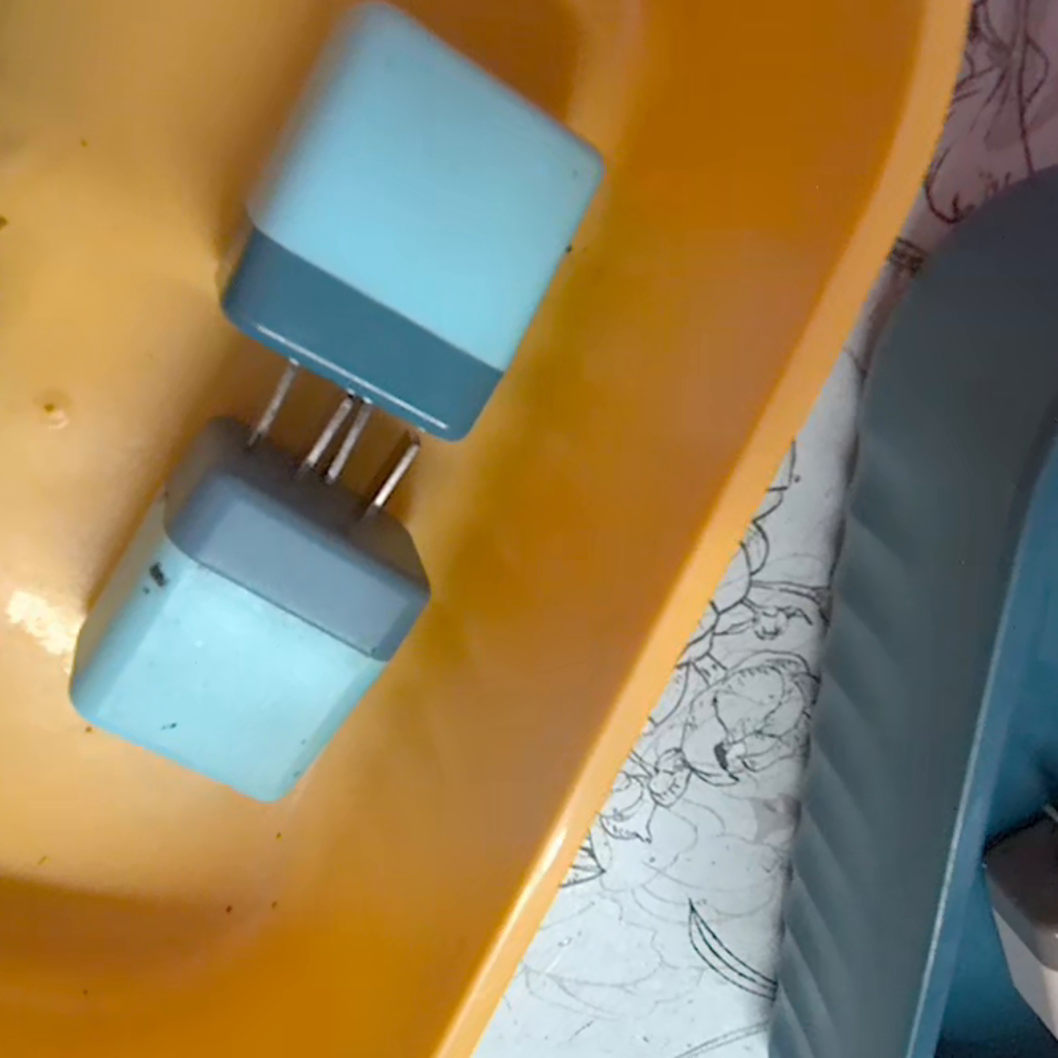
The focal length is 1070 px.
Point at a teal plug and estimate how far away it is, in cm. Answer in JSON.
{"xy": [267, 591], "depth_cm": 16.3}
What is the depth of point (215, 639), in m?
0.164
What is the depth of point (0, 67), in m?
0.154
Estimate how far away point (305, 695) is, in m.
0.172
